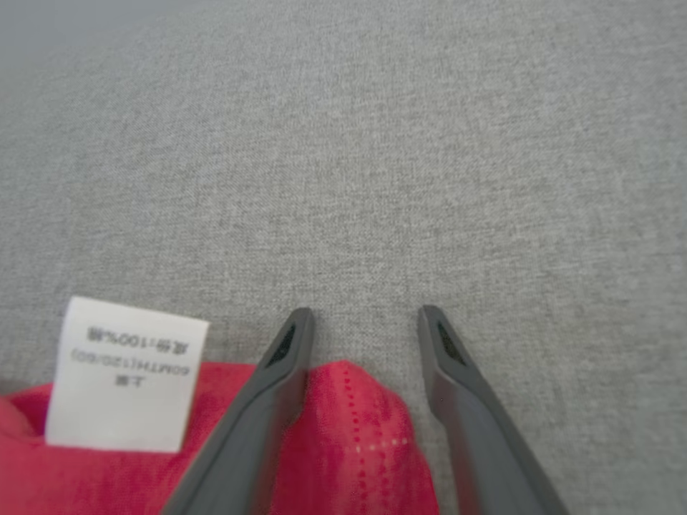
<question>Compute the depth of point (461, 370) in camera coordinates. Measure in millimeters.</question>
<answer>74 mm.</answer>
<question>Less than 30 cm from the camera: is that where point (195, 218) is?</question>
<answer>Yes.</answer>
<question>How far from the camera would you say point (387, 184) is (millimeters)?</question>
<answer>109 mm.</answer>
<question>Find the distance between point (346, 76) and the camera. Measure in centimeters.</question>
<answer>13.6 cm.</answer>
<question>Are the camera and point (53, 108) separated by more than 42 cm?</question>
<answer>No.</answer>
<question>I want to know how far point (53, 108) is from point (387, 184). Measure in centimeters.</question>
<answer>18.3 cm.</answer>
